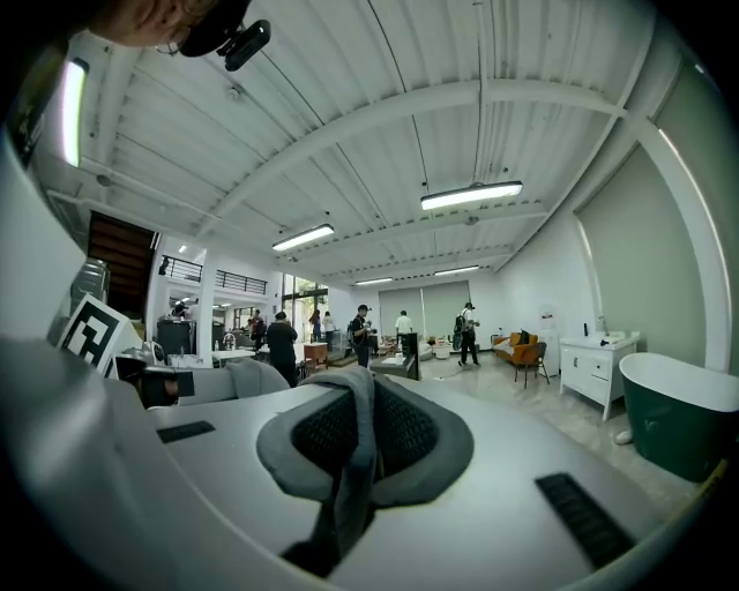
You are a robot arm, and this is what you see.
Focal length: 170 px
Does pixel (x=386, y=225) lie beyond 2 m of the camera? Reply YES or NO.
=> YES
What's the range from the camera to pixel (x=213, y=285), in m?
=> 2.553 m
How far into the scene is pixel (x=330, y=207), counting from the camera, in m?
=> 2.364 m
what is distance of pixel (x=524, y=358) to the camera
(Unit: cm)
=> 247.4 cm
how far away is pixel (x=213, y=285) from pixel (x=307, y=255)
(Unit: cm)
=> 197.1 cm
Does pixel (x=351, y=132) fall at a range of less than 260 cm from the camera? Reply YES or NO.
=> YES
